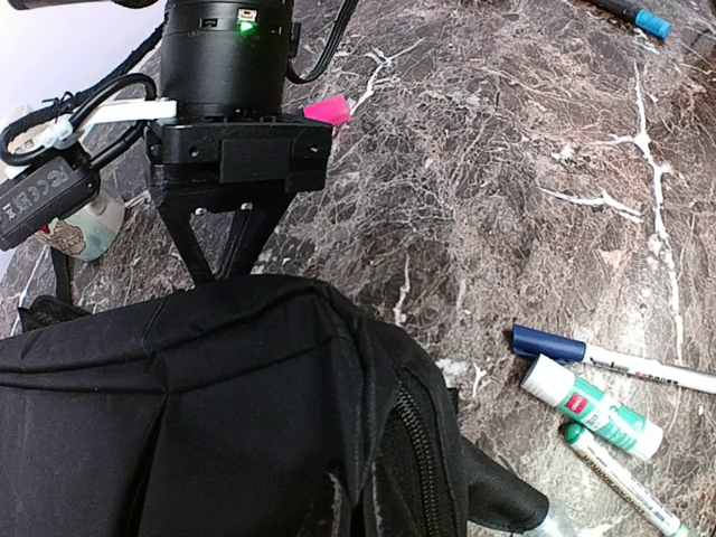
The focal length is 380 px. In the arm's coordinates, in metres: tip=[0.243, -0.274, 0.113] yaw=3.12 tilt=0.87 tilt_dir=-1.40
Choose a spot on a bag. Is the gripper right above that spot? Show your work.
Bag: pixel (244, 405)
Going straight down, the gripper lands at: (401, 454)
Gap right in the image: about -0.039 m
Gap up in the image: about 0.020 m
Image right, in the arm's axes = (cos(yaw), sin(yaw)) = (cos(3.12), sin(3.12)) = (-1.000, 0.022)
Image up, in the arm's axes = (-sin(yaw), cos(yaw)) = (-0.022, -1.000)
Move = gap right * image right + gap up * image up = -0.039 * (-1.000, 0.022) + 0.020 * (-0.022, -1.000) = (0.039, -0.021) m
Goal = tip + move = (0.243, -0.274) + (0.039, -0.021) = (0.282, -0.295) m
Distance to move = sqrt(0.039^2 + (-0.021)^2) = 0.044 m
Lined up (within 0.02 m)? 0.044 >= 0.02, so no
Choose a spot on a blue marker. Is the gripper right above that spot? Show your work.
Blue marker: pixel (530, 341)
Going straight down, the gripper lands at: (401, 454)
Gap right in the image: about 0.071 m
Gap up in the image: about 0.051 m
Image right, in the arm's axes = (cos(yaw), sin(yaw)) = (cos(3.12), sin(3.12)) = (-1.000, 0.022)
Image up, in the arm's axes = (-sin(yaw), cos(yaw)) = (-0.022, -1.000)
Move = gap right * image right + gap up * image up = 0.071 * (-1.000, 0.022) + 0.051 * (-0.022, -1.000) = (-0.072, -0.049) m
Goal = tip + move = (0.243, -0.274) + (-0.072, -0.049) = (0.171, -0.323) m
Distance to move = sqrt((-0.072)^2 + (-0.049)^2) = 0.087 m
Lined up (within 0.02 m)? 0.087 >= 0.02, so no
